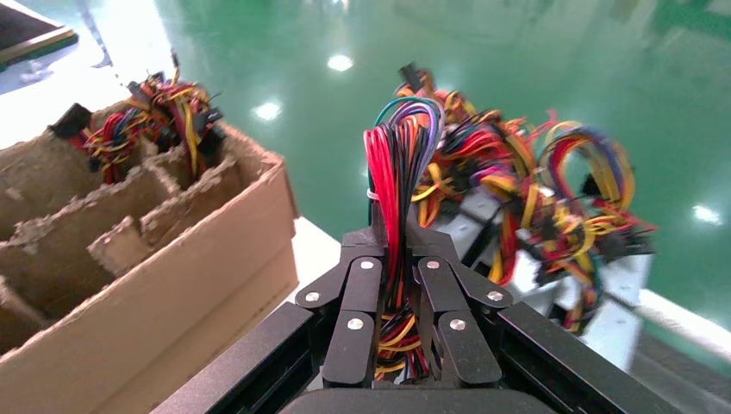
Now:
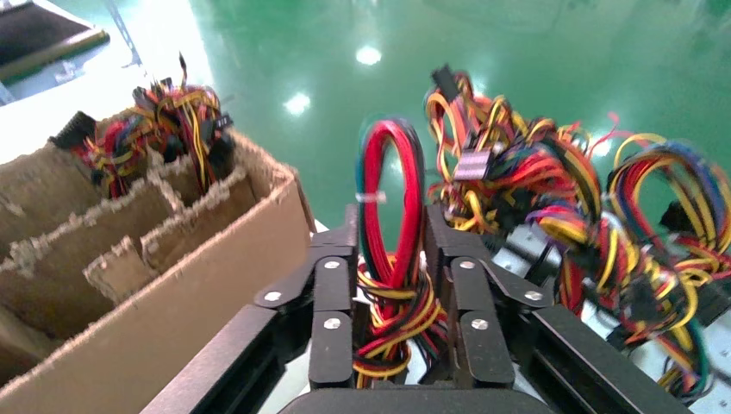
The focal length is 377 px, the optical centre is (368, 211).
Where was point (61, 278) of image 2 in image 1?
[60, 256]
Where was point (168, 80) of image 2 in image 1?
[160, 75]
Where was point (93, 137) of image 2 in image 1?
[89, 127]
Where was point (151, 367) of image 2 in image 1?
[151, 332]
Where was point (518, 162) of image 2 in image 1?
[466, 137]
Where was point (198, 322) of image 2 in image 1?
[194, 292]
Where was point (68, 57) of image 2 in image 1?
[34, 56]
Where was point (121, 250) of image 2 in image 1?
[122, 228]
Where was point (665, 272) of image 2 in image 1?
[572, 215]
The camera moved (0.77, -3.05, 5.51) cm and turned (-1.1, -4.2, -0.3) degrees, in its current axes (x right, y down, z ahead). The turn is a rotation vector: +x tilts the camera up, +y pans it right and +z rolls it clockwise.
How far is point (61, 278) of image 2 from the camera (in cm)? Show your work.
In image 1: (60, 256)
Lens distortion: small
With the camera's turn undone = (60, 256) rotated by (1.1, 4.2, 0.3) degrees = (104, 245)
Shift in x = 104 - 61 = 43 px
Pixels from centre = 104 - 368 = -264 px
Depth = (focal length × move right - pixels from centre × move ahead) / shift = (377 × 0.77 - (-264) × 5.51) / 43 = (290.29 - (-1454.64)) / 43 = 1744.93 / 43 = 40.6 cm
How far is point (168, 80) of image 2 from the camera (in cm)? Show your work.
In image 1: (160, 75)
Lens distortion: small
With the camera's turn undone = (160, 75) rotated by (1.1, 4.2, 0.3) degrees = (194, 71)
Shift in x = 194 - 168 = 26 px
Pixels from centre = 194 - 368 = -174 px
Depth = (focal length × move right - pixels from centre × move ahead) / shift = (377 × 0.77 - (-174) × 5.51) / 26 = (290.29 - (-958.74)) / 26 = 1249.03 / 26 = 48.0 cm
